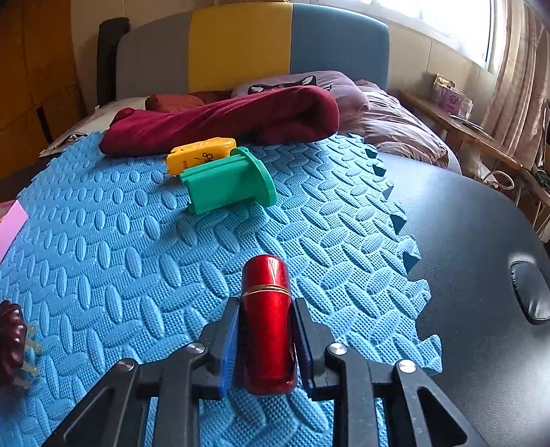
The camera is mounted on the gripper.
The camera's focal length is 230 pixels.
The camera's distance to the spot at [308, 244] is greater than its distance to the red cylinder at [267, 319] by 0.07 m.
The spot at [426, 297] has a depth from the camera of 0.14 m.
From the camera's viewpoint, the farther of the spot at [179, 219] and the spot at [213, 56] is the spot at [213, 56].
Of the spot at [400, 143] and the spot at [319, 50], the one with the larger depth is the spot at [319, 50].
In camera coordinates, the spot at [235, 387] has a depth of 0.09 m.
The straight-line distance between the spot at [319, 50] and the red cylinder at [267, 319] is 0.88 m.
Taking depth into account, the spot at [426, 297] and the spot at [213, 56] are 0.92 m apart.
